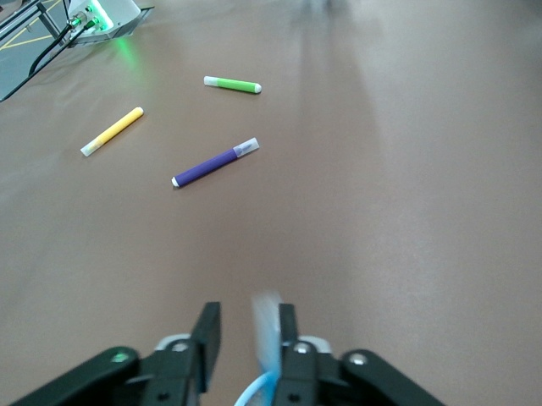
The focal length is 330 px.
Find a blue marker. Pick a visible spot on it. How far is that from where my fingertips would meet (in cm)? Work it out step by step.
Where the fingertips would meet: pixel (251, 323), depth ≈ 16.4 cm
Blue marker: pixel (251, 145), depth ≈ 46.6 cm
Forward = object depth − fingertip depth = 46.6 − 16.4 = 30.2 cm
Right of the fingertips ≈ -2.0 cm
Down from the fingertips ≈ -14.3 cm
Total distance = √(forward² + right² + down²) = √(30.2² + (-2.0)² + (-14.3)²) = 33.5 cm
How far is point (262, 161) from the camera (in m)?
0.450
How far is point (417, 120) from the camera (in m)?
0.427
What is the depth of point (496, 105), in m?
0.411
